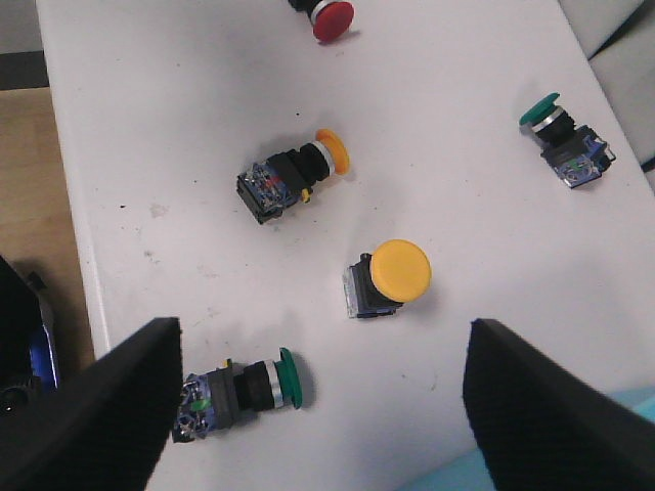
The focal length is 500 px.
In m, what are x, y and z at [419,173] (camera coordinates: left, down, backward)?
(-0.076, -0.048, -0.403)

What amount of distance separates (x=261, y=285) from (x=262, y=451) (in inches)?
4.09

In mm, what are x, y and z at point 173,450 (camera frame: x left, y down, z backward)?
(89, 129, -301)

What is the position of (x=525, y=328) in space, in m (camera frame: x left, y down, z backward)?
(-0.153, 0.072, -0.385)

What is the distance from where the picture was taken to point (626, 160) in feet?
1.50

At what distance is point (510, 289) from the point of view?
1.286ft

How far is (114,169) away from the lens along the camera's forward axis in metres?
0.35

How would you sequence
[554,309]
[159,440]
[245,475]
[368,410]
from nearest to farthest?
[159,440] → [245,475] → [368,410] → [554,309]

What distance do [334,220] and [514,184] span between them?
16.1cm

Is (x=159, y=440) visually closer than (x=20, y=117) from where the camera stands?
Yes

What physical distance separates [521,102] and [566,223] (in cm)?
11.3

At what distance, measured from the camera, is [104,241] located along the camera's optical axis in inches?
13.01

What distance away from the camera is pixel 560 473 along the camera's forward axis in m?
0.07

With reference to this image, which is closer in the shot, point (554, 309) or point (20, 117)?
point (554, 309)

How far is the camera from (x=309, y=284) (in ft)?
1.16

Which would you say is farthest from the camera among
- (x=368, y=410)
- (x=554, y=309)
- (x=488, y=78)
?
(x=488, y=78)

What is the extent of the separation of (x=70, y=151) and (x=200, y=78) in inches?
4.19

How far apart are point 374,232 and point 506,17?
252mm

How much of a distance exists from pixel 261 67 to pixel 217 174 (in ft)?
0.32

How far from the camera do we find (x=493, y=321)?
0.358 ft

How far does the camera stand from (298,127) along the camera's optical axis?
389 millimetres

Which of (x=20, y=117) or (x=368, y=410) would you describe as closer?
(x=368, y=410)

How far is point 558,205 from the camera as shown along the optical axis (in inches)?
16.75
